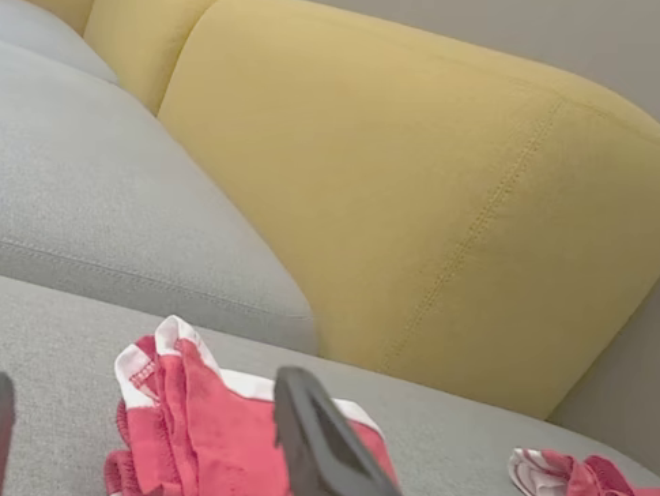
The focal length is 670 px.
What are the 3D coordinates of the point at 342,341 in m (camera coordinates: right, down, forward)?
(0.014, 0.114, 0.843)

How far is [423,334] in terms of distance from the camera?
79.9cm

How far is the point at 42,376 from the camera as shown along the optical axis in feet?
1.087

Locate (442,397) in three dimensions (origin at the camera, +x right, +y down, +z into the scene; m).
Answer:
(0.099, 0.135, 0.638)

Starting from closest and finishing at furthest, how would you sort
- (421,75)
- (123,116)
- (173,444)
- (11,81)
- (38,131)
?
1. (173,444)
2. (38,131)
3. (421,75)
4. (11,81)
5. (123,116)

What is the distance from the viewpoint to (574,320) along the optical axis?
862 mm

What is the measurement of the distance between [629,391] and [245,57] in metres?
0.845

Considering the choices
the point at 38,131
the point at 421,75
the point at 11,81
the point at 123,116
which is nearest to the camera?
the point at 38,131

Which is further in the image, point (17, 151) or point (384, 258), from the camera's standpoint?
point (384, 258)

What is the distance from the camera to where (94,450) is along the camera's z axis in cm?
29.7

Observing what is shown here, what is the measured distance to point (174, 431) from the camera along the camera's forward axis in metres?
0.236

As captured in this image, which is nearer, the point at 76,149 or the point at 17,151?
the point at 17,151

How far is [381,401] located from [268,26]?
928mm

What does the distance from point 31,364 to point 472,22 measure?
3.911 ft

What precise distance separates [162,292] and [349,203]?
31.9 centimetres

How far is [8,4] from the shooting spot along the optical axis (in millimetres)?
2183

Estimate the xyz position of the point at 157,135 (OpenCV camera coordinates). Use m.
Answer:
(-0.313, -0.210, 1.226)

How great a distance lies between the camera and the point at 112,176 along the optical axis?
2.585 feet

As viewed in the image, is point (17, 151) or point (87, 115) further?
point (87, 115)

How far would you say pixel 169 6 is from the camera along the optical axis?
1761 millimetres

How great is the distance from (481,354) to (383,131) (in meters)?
0.298

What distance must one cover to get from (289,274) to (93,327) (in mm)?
470

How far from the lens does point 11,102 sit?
89.8 cm
